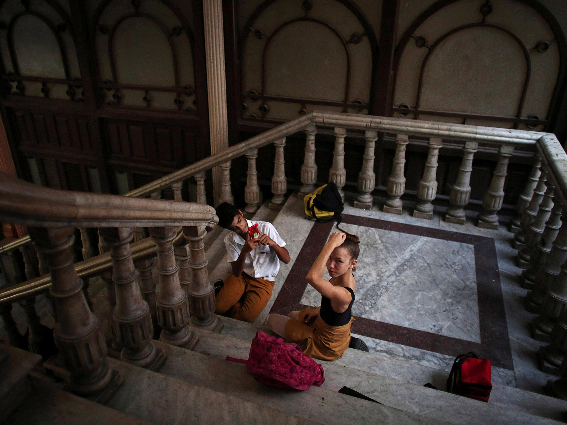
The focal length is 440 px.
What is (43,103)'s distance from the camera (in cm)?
665

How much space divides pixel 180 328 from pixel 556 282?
92.8 inches

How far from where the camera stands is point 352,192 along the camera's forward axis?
521 centimetres

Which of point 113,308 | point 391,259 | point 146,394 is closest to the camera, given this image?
point 146,394

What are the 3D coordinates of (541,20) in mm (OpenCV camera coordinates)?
(2400, -1784, 4102)

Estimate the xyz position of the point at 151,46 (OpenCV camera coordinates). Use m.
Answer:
(-1.72, -2.16, 5.76)

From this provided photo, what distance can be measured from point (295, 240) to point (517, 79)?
2.70m

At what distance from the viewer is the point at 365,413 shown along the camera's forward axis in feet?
6.27

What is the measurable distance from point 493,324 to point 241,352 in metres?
1.93

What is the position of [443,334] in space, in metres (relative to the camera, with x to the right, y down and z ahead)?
(1.14, 0.87, 3.13)

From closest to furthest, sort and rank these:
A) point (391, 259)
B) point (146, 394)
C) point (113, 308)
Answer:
point (146, 394)
point (113, 308)
point (391, 259)

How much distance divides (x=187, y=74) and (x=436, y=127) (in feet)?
10.8

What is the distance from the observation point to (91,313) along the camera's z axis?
161 centimetres

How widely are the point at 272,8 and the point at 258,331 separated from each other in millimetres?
4018

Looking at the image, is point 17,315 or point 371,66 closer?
point 371,66

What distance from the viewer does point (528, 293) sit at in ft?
11.1

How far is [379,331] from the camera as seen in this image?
3178 millimetres

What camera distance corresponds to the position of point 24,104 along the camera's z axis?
6836 mm

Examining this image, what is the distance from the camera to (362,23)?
4.66m

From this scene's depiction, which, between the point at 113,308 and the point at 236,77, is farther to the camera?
the point at 236,77

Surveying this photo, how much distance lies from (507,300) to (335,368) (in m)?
1.75

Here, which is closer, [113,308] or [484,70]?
[113,308]

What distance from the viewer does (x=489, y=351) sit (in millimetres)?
2988
